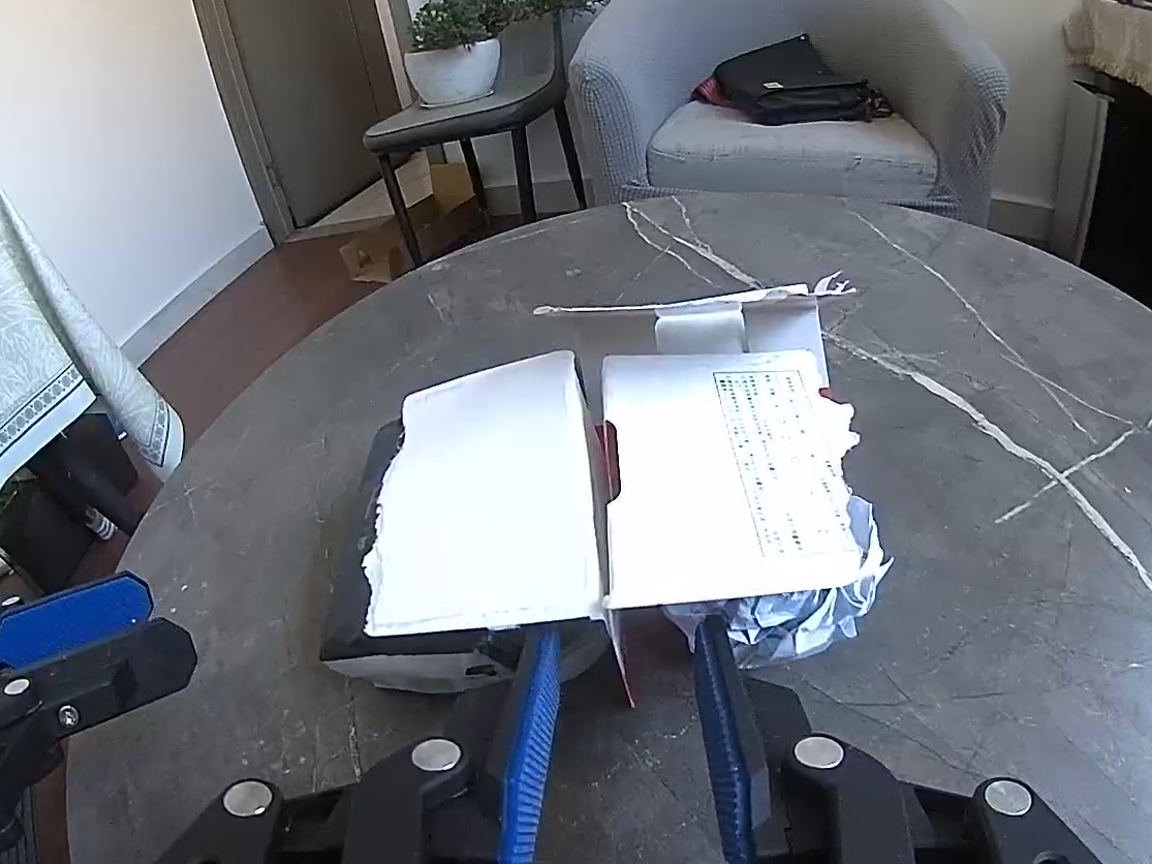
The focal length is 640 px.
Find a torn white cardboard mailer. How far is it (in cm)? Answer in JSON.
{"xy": [498, 524], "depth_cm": 12.7}
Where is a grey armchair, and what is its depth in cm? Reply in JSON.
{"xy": [664, 35], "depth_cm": 101.1}
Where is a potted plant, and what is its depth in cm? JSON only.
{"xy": [452, 67], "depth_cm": 113.2}
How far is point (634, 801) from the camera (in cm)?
12.3
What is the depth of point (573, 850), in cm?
11.6
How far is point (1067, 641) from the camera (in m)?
0.129
